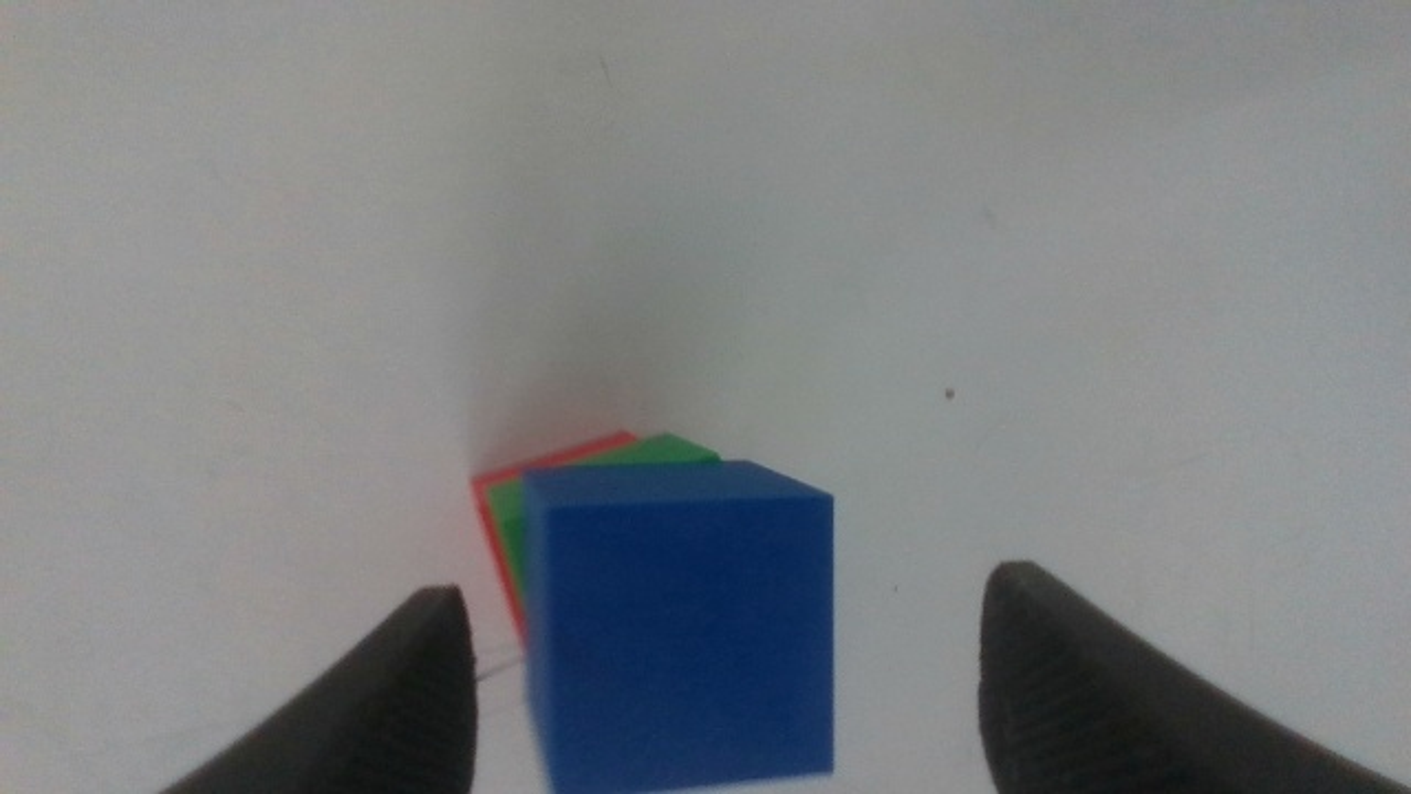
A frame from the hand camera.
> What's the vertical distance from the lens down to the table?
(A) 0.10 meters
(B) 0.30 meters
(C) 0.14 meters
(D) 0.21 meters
B
